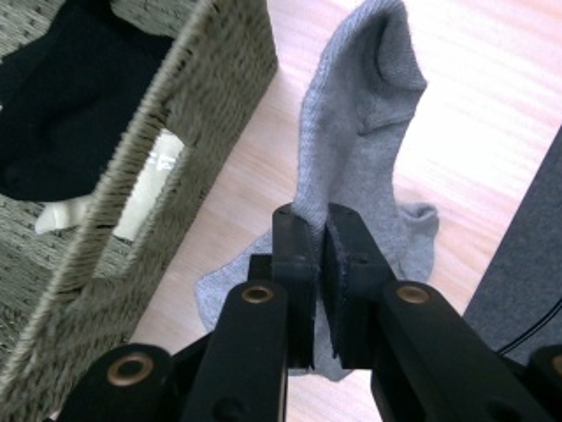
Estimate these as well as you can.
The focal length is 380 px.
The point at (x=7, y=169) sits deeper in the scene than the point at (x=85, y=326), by 54 millimetres.
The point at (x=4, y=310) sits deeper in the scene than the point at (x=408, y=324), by 212 millimetres.
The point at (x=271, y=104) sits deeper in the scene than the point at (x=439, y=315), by 207 millimetres.
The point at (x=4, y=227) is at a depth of 284 millimetres.
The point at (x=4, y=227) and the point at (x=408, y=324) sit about 317 millimetres from each other.
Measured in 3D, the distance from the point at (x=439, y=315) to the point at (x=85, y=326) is 183 millimetres.
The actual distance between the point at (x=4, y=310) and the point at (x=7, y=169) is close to 107 millimetres.
